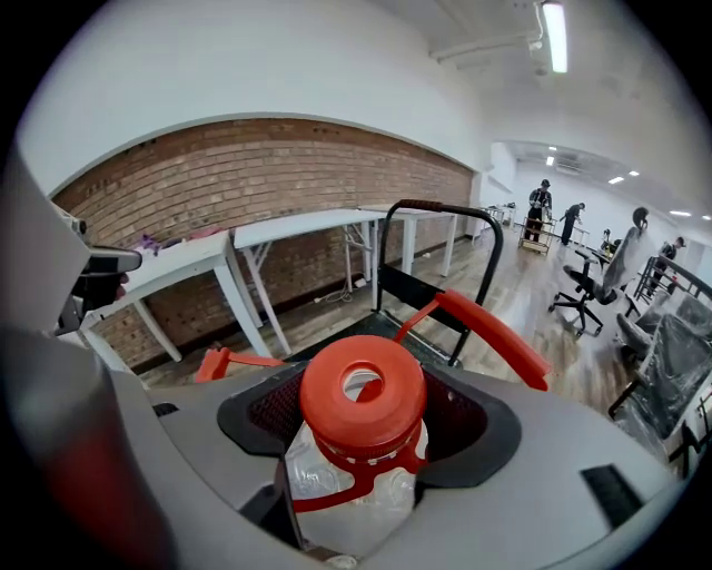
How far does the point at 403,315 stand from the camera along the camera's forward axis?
1.273 metres

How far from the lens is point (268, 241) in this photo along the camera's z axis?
57.4 centimetres

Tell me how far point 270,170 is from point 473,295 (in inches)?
77.08

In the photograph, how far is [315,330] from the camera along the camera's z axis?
3.841ft

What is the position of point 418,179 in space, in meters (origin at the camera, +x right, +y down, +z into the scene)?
(0.660, -1.245, 1.766)

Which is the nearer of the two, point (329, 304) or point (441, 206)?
point (441, 206)

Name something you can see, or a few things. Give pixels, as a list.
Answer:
- cap (363,390)

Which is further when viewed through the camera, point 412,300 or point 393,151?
point 393,151

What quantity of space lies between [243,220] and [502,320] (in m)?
2.054

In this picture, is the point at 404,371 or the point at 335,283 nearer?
the point at 404,371

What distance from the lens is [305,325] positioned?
1.210 m

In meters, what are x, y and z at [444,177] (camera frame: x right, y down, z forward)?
(1.173, -1.545, 2.062)

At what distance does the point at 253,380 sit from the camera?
5.6 cm

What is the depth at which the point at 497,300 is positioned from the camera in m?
1.358

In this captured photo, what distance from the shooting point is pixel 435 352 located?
0.747m

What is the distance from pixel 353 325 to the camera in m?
0.962

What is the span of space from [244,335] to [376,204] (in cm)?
163.5

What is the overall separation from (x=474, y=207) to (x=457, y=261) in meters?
1.663
